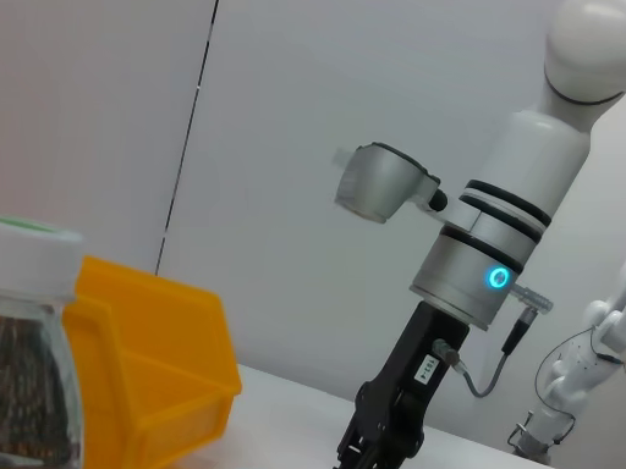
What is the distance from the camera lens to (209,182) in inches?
35.49

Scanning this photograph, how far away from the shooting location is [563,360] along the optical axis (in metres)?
2.00

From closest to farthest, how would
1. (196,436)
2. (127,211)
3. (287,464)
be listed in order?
(196,436), (287,464), (127,211)

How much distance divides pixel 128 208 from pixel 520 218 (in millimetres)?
459

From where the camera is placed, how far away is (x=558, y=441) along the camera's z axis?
6.553ft

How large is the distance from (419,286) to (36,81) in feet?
1.19

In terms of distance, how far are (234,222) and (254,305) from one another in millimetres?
104

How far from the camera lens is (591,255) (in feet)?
7.87

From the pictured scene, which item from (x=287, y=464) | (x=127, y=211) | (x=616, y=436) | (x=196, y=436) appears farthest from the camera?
(x=616, y=436)

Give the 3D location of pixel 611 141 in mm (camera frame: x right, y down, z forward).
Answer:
(925, -290, 2385)

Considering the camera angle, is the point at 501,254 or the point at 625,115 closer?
the point at 501,254

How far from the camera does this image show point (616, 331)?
1852 mm

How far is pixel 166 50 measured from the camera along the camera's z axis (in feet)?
2.67

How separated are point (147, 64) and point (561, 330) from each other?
6.399 feet

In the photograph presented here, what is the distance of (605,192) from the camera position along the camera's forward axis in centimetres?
239.1

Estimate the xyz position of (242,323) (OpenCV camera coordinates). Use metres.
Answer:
(-0.085, 0.107, 0.892)

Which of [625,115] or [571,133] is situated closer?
[571,133]

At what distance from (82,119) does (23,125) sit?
82mm

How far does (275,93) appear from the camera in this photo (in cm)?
88.4

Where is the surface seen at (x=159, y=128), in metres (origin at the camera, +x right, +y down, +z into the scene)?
(-0.173, -0.120, 0.838)

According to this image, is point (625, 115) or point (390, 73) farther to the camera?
point (625, 115)

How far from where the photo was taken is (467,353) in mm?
847

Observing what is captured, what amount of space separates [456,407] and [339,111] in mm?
364
